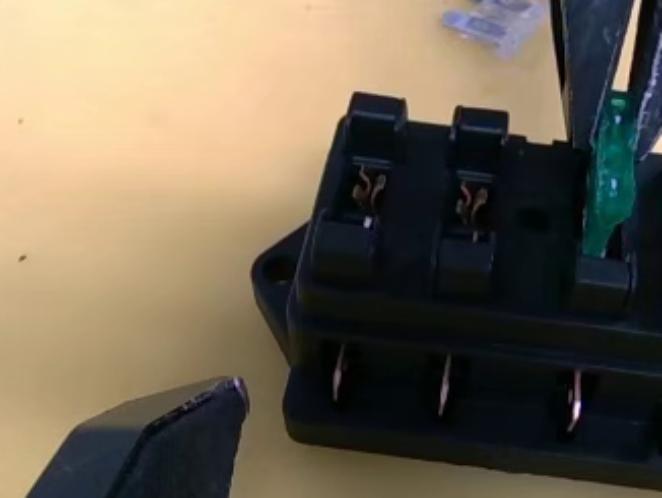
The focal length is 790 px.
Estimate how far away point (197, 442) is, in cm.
8.9
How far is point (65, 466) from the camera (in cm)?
7.1
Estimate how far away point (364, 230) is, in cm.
10.4
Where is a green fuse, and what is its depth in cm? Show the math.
Pixel: (612, 181)
Opposite edges: (604, 255), (621, 94)
Size in pixels = sqrt((621 - 604)^2 + (255 - 94)^2) = 162 px
Actual size: about 2.3 cm
Distance = focal length * actual size / size in pixels = 790 * 2.3 / 162 = 11.2 cm
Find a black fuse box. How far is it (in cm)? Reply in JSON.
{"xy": [445, 322], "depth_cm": 10.7}
